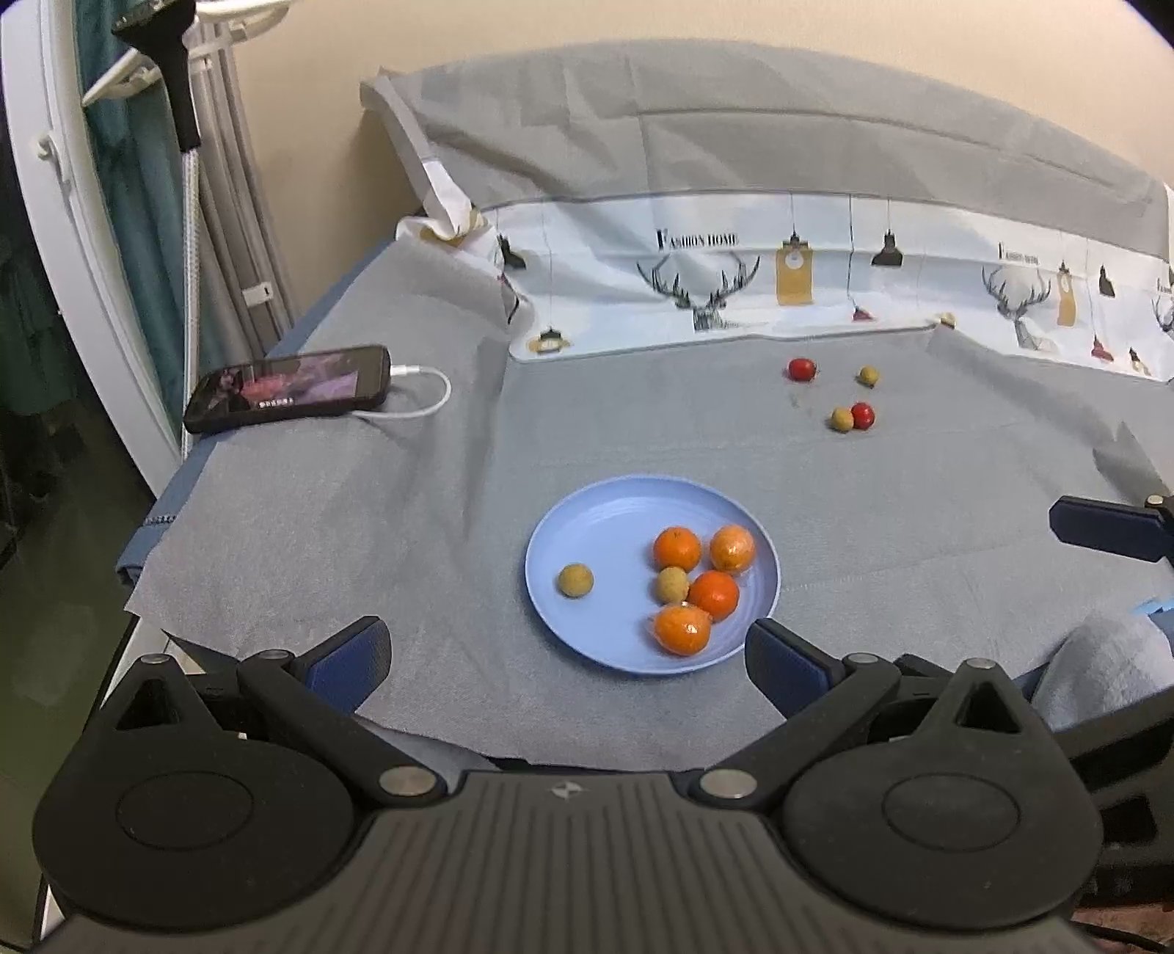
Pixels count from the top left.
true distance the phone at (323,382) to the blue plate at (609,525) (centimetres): 25.8
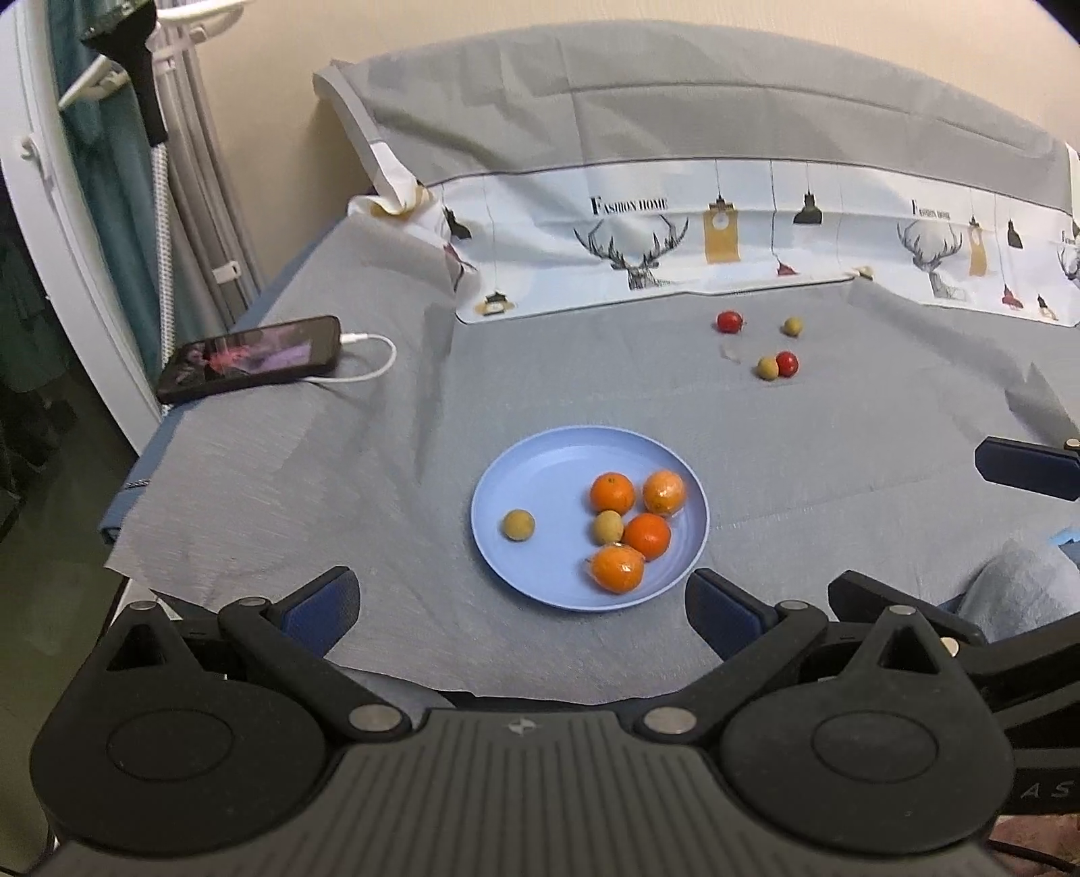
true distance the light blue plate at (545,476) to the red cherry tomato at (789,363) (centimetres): 33.5
